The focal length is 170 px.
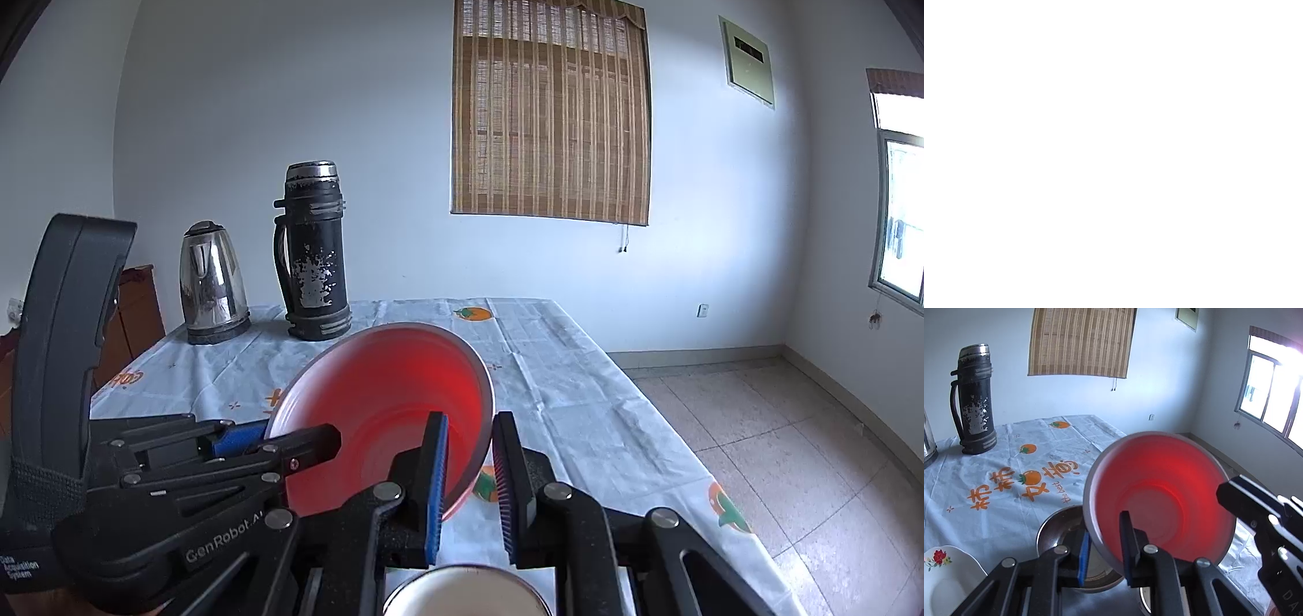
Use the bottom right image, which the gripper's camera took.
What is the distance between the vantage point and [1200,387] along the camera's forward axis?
2.772 metres

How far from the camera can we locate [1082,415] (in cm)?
80.8

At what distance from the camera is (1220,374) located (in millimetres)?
2454

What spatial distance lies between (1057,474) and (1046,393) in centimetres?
153.8

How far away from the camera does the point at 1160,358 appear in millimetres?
2067

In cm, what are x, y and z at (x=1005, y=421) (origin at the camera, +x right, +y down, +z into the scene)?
(-109.9, -43.9, 149.6)

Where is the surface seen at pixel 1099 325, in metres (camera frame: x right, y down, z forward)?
(-0.138, -1.519, 1.463)

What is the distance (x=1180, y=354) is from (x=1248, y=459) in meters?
2.054

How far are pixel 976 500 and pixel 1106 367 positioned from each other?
1.936 meters

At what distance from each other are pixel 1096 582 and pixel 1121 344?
7.185 ft

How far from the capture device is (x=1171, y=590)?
1.92 inches

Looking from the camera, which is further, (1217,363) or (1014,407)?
(1217,363)

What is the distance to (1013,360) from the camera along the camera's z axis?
1237 millimetres

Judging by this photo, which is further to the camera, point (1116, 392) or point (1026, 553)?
point (1116, 392)

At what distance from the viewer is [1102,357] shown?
1702mm

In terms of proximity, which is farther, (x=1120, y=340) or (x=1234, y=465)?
(x=1234, y=465)

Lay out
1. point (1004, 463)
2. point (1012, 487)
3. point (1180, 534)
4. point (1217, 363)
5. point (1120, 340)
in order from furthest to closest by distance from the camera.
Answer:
1. point (1217, 363)
2. point (1120, 340)
3. point (1004, 463)
4. point (1012, 487)
5. point (1180, 534)

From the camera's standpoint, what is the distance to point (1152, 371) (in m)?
2.118

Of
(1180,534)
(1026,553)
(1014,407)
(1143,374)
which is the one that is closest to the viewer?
(1180,534)

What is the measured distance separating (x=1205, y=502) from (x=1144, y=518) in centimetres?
5.8

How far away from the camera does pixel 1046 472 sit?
0.392m

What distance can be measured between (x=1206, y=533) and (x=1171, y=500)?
0.049 metres

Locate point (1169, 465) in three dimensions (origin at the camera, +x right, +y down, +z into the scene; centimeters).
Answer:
(5.1, 0.3, 15.0)
